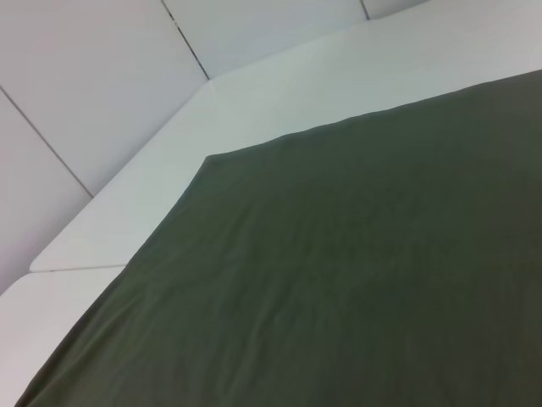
i need the depth for the spot at (337, 290)
Give it in centimeters. -> 40.4cm
How far into the scene is the spot at (50, 97), counting from the camera, in centimeters? -> 86.9cm
Checking: how far is the spot at (2, 365) from my camera right now, in centimeters? -> 57.8cm
What distance separates the spot at (152, 366) from the camera, in centimeters? -> 44.4cm
Could you estimate how far the spot at (268, 235) is from the camera, in centimeters? -> 52.1cm
Depth reading at the spot at (279, 381), in centimeters? -> 36.1cm
